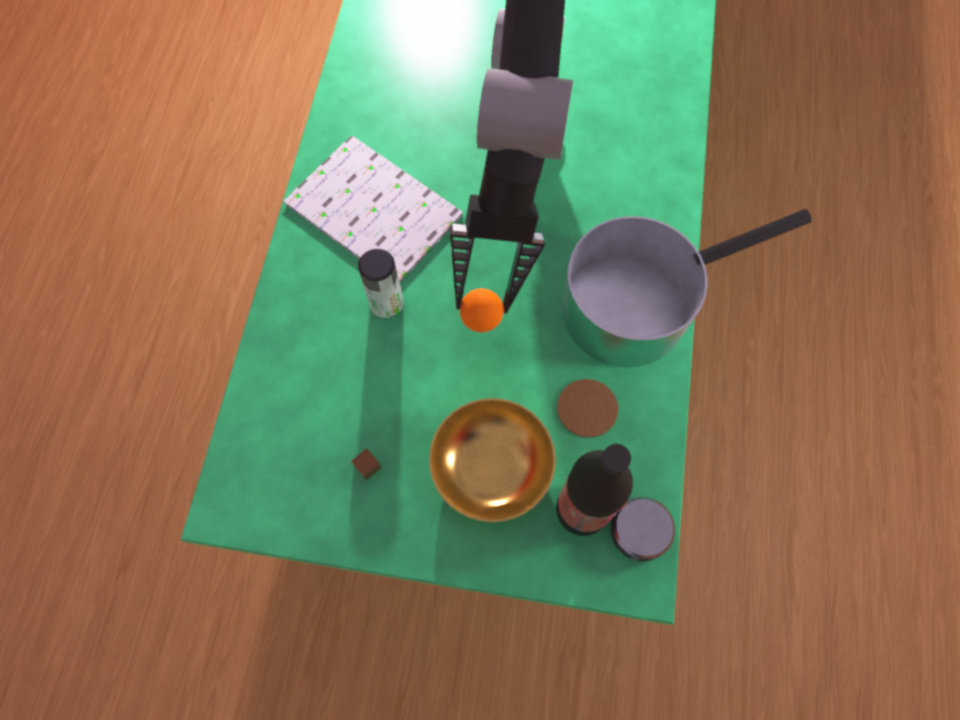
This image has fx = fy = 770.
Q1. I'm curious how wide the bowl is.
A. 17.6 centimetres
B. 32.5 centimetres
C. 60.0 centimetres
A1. A.

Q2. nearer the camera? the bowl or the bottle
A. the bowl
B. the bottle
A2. B.

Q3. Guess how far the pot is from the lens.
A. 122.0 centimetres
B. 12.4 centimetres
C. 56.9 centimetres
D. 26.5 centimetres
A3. A.

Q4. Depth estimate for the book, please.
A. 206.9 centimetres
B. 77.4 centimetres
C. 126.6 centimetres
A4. C.

